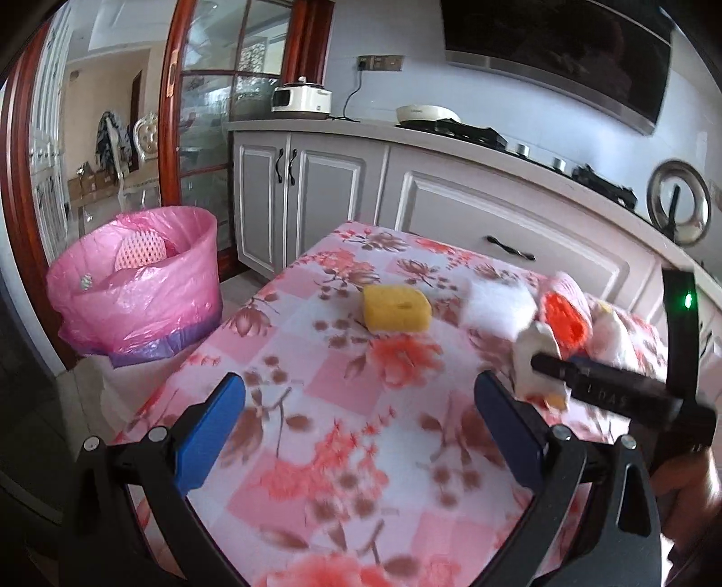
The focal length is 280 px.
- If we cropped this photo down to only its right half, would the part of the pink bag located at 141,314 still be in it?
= no
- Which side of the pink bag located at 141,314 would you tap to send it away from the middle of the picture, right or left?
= right
